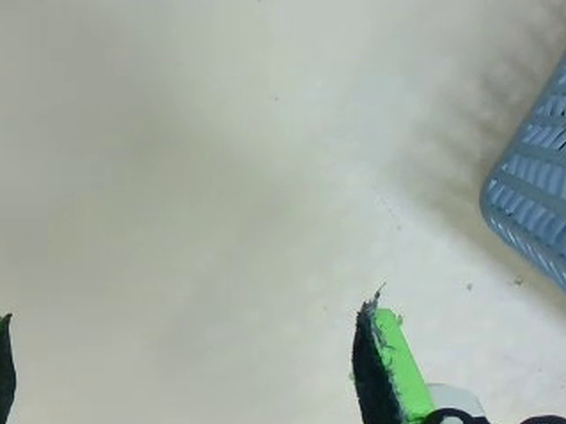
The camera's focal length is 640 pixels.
How far away from the viewer does the spot at column 247, row 384 sit (cm)? Digits only.
=> 30.8
How far away from the viewer does the spot at column 77, row 290 sit (cm)? Digits only.
=> 29.4
How far away from the viewer does the spot at column 256, row 41 sit (cm)? Digits only.
=> 27.4
How far away from the viewer does the spot at column 371, row 55 sit (cm)? Digits only.
=> 27.8
How far away from the viewer does the spot at column 531, row 126 sit (cm)? Digits only.
=> 27.5
